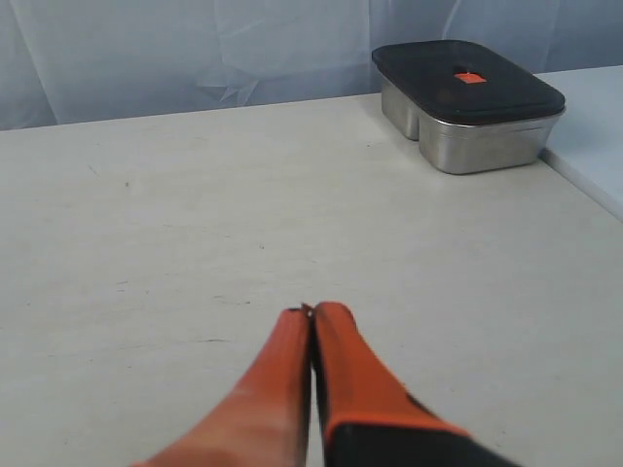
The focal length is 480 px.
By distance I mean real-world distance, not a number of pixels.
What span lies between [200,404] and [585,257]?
0.33 m

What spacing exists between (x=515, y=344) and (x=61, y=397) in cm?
30.1

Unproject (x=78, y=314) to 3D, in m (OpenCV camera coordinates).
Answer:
(-0.173, 0.075, 0.361)

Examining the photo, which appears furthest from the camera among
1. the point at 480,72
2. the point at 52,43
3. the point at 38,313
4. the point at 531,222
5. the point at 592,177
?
the point at 52,43

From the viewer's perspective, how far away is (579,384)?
0.31 meters

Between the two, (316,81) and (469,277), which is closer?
(469,277)

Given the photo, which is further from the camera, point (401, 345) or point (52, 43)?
point (52, 43)

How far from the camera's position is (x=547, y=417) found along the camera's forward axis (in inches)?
11.42

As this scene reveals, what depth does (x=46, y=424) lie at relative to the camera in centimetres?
29.0

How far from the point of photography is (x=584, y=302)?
36.5 centimetres

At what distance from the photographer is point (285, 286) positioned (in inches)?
15.00

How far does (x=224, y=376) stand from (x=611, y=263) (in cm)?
32.3

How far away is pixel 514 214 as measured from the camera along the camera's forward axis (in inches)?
18.00

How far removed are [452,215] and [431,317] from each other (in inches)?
5.30

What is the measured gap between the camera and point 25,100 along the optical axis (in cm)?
67.1

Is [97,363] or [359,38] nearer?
[97,363]

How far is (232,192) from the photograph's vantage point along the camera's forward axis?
0.49 meters

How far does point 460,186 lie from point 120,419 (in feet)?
1.22

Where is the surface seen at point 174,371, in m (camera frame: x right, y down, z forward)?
(-0.090, 0.104, 0.320)

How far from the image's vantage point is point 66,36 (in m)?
0.64

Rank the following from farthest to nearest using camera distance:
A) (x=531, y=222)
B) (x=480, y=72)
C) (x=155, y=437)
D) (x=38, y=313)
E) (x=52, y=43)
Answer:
(x=52, y=43) → (x=480, y=72) → (x=531, y=222) → (x=38, y=313) → (x=155, y=437)

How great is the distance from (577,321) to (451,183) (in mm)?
193

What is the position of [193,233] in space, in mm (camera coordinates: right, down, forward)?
(-107, 19, 437)
